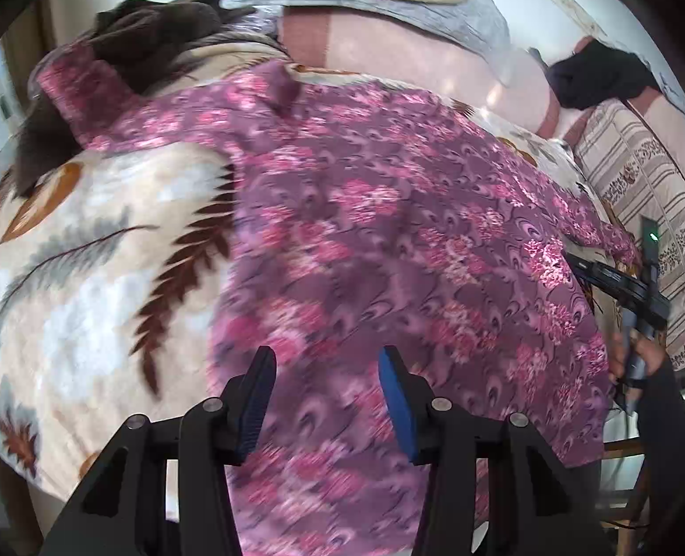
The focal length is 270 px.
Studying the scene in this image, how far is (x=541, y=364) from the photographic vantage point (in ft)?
0.61

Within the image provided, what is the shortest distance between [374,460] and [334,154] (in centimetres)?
25.5

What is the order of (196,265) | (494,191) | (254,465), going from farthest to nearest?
(494,191) > (196,265) > (254,465)

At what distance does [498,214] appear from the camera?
0.26m

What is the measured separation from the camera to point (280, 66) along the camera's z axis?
24.0 centimetres

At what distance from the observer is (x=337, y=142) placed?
0.26 metres

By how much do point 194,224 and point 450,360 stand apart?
20.9 cm

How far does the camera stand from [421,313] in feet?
0.61

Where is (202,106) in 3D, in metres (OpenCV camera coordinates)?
(-0.154, -0.193, 0.230)

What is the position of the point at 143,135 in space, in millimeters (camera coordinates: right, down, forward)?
(-211, -156, 204)

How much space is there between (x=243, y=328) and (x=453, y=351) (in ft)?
0.47

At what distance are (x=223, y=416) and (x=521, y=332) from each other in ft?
0.77

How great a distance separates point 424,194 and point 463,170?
90mm

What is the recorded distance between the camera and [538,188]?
337 mm

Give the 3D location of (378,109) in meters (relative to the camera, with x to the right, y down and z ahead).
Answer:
(0.050, -0.223, 0.307)

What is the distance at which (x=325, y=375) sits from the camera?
0.15 m

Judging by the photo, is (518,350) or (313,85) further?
(313,85)

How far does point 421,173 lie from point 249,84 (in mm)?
212

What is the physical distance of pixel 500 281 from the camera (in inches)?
8.71

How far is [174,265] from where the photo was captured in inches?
6.23

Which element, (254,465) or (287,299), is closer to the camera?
(254,465)

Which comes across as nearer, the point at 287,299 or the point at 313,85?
the point at 287,299

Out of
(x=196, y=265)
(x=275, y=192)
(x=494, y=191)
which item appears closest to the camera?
(x=196, y=265)
